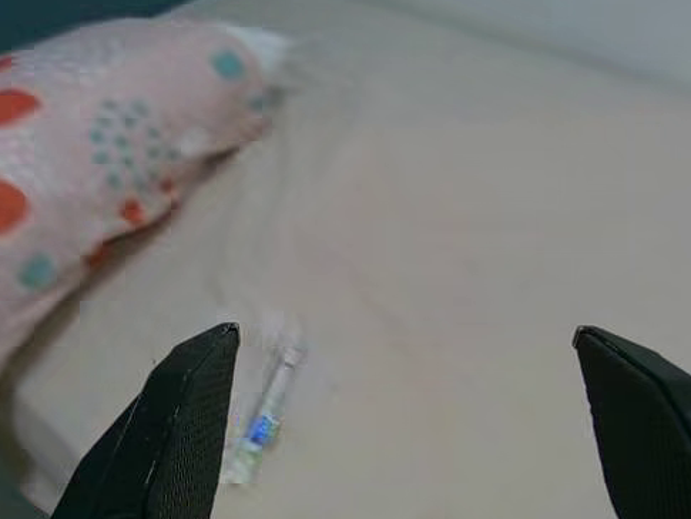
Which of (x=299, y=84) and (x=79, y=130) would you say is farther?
(x=299, y=84)

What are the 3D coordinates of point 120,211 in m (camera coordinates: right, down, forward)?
(-0.220, -0.047, 0.574)

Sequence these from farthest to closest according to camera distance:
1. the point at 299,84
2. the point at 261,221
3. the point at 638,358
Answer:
the point at 299,84
the point at 261,221
the point at 638,358

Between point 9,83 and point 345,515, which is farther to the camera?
point 9,83

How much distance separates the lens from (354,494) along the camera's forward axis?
418 mm

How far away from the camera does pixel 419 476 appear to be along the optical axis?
424 mm

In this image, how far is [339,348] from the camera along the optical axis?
51.4cm

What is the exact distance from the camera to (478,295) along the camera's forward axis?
21.71 inches

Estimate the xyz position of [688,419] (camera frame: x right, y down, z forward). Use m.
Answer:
(0.046, 0.022, 0.077)

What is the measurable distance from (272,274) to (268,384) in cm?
13.2

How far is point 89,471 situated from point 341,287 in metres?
0.498

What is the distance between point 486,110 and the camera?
802 millimetres

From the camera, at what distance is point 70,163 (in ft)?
1.769

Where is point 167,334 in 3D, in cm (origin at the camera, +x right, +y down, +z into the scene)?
(-16.4, 6.9, 53.9)

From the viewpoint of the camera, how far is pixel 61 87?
1.918ft

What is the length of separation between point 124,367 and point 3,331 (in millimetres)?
100

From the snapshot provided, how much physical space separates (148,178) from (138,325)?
155 millimetres

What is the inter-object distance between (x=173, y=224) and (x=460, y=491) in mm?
418

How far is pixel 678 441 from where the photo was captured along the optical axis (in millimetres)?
76

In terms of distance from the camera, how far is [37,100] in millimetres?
561

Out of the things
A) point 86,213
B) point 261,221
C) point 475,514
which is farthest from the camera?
point 261,221

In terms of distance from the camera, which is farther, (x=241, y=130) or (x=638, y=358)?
(x=241, y=130)

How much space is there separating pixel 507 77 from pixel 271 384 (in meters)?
0.603
